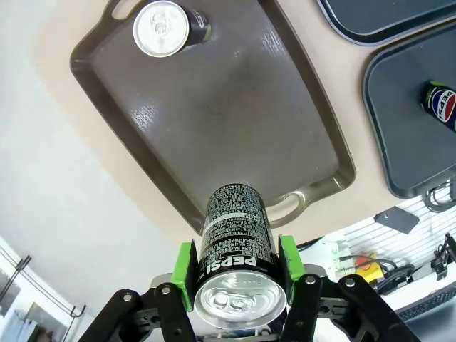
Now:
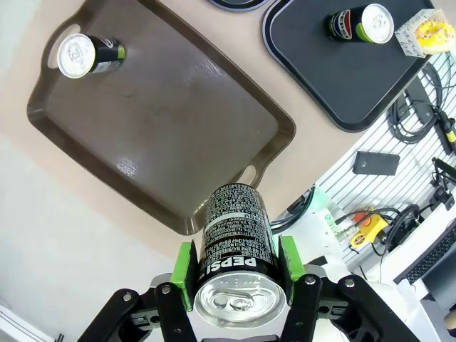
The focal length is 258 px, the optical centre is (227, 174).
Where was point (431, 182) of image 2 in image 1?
[435, 252]
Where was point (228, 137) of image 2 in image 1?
[284, 162]
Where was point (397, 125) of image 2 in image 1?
[430, 192]
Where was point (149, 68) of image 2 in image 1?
[232, 61]
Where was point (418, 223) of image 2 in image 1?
[407, 282]
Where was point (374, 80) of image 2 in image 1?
[437, 157]
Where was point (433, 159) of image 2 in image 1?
[447, 234]
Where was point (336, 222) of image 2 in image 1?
[340, 259]
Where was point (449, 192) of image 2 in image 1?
[445, 265]
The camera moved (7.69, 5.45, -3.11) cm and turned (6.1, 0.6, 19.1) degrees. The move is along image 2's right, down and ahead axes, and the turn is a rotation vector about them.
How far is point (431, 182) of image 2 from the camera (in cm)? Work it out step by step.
Same point in image 1: (435, 252)
Lens distortion: too large to triangulate
Estimated depth ≈ 61.9 cm
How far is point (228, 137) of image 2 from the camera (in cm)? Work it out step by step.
Same point in image 1: (284, 162)
Lens distortion: small
Corrected for the turn = (284, 162) rotated by (-6.1, -0.6, -19.1) degrees = (279, 172)
Parallax in x = 279 - 228 = 51 px
Pixels from centre = 279 - 227 = 52 px
Depth = (focal length · move right - pixels from centre · move ahead) / parallax = (258 · 7.69 - 52 · (-3.11)) / 51 = (1984.02 - (-161.72)) / 51 = 2145.74 / 51 = 42.1 cm
